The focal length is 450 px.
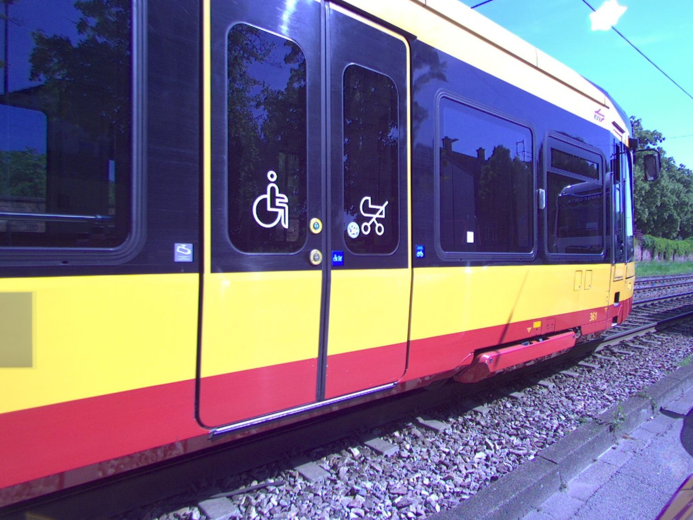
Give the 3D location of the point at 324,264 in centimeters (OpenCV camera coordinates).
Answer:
(-13, 2, 265)

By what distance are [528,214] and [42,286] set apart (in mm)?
5012

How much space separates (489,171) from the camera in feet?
12.1

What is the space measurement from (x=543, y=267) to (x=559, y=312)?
0.58 metres

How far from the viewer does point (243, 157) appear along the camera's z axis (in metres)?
2.19

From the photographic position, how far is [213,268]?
86.9 inches

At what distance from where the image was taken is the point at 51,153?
69.3 inches

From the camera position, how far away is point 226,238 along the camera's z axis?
226 cm

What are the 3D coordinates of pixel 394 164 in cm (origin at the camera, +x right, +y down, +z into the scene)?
(70, -132, 641)

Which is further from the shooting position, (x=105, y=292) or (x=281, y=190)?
(x=281, y=190)

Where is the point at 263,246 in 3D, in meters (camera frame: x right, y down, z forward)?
(-0.44, -0.07, 2.36)

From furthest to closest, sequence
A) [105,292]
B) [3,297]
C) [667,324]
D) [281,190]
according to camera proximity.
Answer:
1. [667,324]
2. [281,190]
3. [105,292]
4. [3,297]

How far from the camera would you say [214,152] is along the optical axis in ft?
7.20

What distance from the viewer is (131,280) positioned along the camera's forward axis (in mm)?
1981

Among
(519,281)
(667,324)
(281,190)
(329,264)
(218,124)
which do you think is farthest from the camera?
(667,324)

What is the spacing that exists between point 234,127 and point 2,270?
1093 mm

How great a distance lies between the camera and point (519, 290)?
4103mm

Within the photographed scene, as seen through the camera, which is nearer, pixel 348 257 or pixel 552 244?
pixel 348 257

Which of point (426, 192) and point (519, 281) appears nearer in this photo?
point (519, 281)

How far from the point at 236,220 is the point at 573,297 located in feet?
13.1

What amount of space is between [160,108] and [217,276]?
801 millimetres

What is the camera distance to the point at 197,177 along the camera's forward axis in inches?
84.3

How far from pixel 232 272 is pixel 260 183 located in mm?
465
